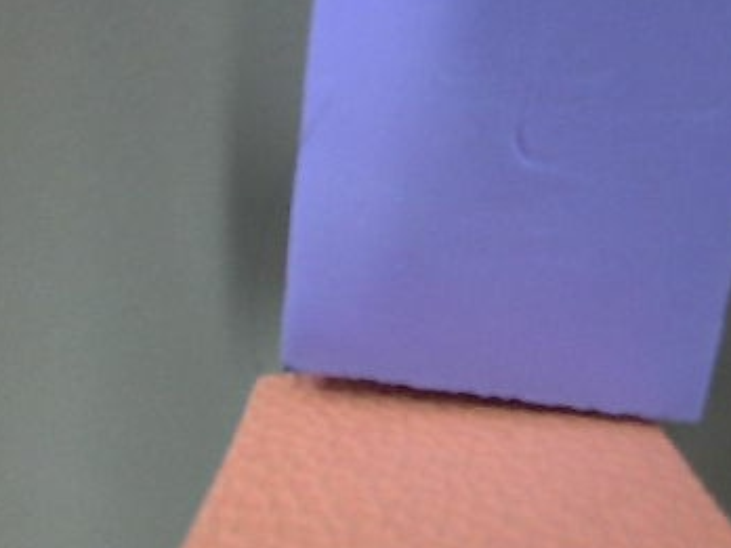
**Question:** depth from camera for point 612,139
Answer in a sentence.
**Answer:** Its depth is about 0.121 metres.

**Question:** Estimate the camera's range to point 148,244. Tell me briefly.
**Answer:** Maybe 0.204 metres.

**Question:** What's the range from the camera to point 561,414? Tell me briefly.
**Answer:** Approximately 0.134 metres.

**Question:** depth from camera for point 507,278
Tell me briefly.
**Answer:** About 0.127 metres from the camera.

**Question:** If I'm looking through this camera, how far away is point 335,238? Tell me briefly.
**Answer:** Looks like 0.128 metres.

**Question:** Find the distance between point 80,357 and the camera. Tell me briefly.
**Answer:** About 0.212 metres.

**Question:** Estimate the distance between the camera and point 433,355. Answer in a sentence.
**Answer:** I'd say 0.130 metres.

